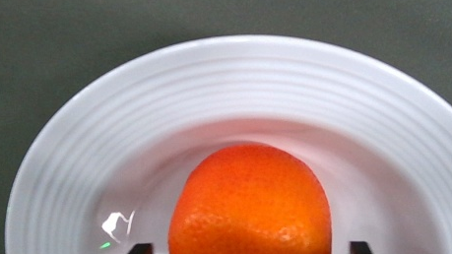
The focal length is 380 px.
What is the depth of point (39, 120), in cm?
17.7
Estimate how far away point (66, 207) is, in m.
0.158
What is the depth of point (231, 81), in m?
0.139
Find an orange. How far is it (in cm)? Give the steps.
Pixel: (250, 226)
Endpoints: (168, 236), (331, 236)
Size in pixels = 331 - 168 = 163 px
Real size ≈ 5.9 cm
Distance from the camera = focal length · real size / size in pixels = 380 · 5.9 / 163 = 13.8 cm
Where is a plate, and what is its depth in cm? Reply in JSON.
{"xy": [417, 187], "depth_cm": 15.3}
